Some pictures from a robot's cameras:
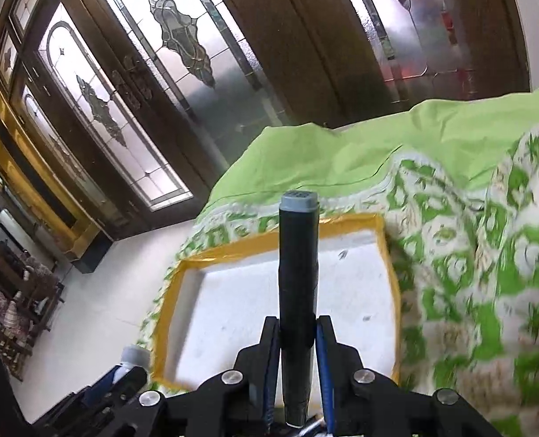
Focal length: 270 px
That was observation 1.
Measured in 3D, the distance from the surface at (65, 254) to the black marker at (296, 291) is 317.2 cm.
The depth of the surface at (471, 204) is 25.2 cm.
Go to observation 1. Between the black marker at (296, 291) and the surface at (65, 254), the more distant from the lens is the surface at (65, 254).
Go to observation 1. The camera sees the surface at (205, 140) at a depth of 133.3 cm.
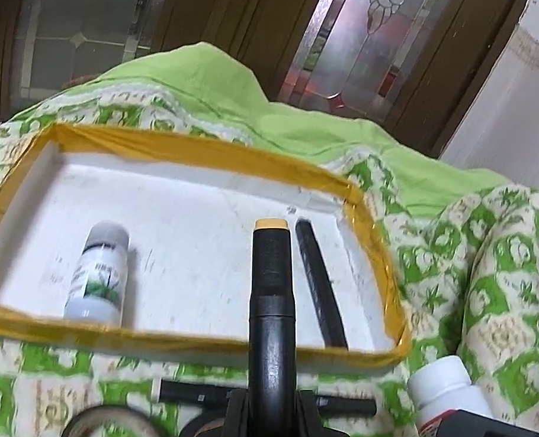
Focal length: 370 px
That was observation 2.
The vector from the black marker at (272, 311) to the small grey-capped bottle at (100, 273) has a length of 12.6 cm.
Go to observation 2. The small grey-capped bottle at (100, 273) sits 18.9 cm from the camera.
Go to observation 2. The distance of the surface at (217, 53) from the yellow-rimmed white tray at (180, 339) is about 40.4 cm.
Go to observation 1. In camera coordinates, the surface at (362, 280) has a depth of 26.9 cm.
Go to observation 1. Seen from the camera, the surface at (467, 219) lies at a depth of 22.7 cm.
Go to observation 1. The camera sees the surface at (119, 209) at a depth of 209.7 cm.
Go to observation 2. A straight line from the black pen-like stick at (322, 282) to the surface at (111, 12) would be 109.7 cm long.
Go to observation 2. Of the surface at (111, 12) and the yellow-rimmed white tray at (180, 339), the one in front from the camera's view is the yellow-rimmed white tray at (180, 339).
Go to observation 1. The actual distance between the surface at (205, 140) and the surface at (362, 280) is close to 124.0 cm.
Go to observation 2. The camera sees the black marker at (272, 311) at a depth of 10.8 cm.
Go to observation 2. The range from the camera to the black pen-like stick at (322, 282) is 28.2 cm.
